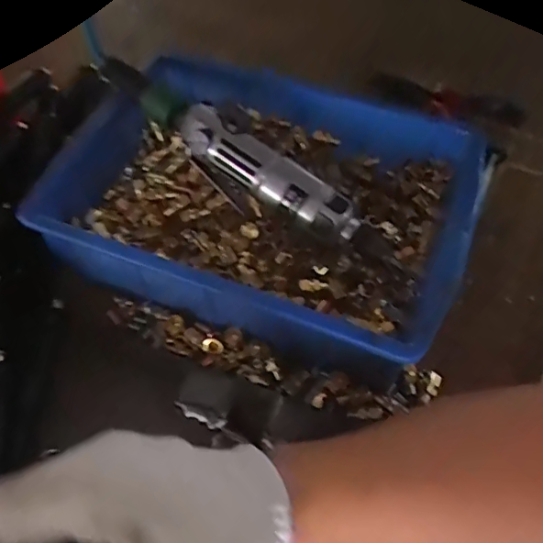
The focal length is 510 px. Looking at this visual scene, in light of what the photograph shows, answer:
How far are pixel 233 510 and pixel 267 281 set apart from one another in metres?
0.180

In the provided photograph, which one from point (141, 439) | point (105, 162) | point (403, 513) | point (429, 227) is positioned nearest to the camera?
point (141, 439)

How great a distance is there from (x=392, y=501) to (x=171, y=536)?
0.398 feet

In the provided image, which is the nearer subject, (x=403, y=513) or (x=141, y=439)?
(x=141, y=439)

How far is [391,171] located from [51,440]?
0.330 metres

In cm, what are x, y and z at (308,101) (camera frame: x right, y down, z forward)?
(3.2, -14.8, 44.7)

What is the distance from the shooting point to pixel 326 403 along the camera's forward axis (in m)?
0.356

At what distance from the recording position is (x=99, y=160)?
406 millimetres

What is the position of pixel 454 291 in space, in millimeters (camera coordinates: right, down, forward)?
(112, 12, 315)

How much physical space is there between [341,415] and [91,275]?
21.6 cm

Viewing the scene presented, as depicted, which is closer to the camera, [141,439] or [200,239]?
[141,439]

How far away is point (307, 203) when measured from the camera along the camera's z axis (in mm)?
361

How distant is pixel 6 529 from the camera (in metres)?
0.193

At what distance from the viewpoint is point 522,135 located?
495 mm

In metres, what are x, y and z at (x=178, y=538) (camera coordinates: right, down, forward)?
(-0.038, 0.108, 0.207)

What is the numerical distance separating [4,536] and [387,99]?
1.648 feet

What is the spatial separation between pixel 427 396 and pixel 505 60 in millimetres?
297

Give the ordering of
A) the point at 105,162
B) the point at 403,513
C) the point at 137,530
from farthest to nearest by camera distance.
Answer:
1. the point at 105,162
2. the point at 403,513
3. the point at 137,530

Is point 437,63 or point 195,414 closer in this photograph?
point 195,414

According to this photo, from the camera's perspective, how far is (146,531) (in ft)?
0.676

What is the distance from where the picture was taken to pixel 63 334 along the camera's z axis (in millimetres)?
366

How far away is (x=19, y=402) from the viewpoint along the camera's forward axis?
336 mm

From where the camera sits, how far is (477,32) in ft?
1.592
